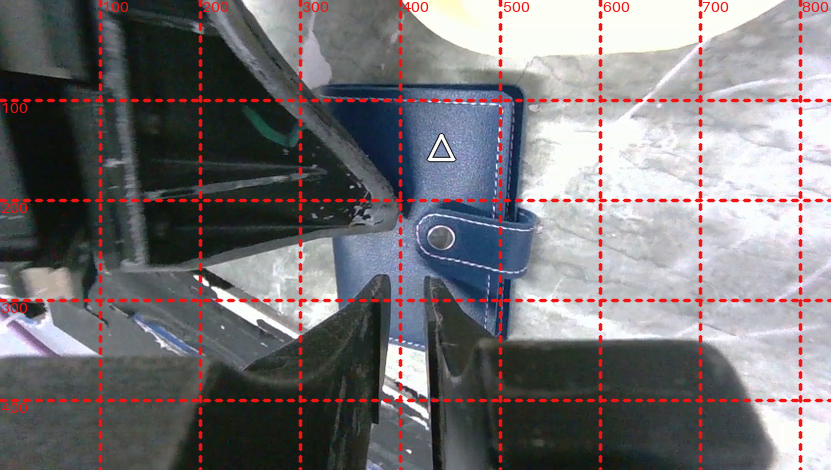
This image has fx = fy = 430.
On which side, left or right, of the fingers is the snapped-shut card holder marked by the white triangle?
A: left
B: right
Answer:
B
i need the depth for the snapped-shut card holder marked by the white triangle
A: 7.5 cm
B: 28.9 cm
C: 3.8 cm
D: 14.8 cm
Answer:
D
